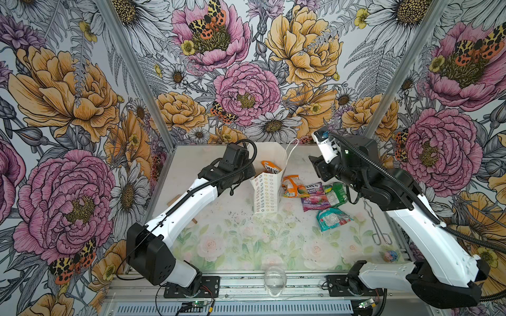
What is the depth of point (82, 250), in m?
0.642
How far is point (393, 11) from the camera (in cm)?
76.1
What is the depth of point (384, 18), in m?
0.776
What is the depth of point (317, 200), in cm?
95.8
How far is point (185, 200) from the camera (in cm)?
49.1
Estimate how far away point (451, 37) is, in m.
0.701
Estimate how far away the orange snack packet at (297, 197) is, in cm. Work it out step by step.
Real size ~ 12.1 cm
Opposite edges: (285, 198), (309, 196)
Size in the image = sqrt((309 - 285)**2 + (198 - 196)**2) = 24 px
Focal length ~ 200 px
Distance from the camera = focal length * real size / size in the image = 200 * 12.1 / 24 = 100.8 cm
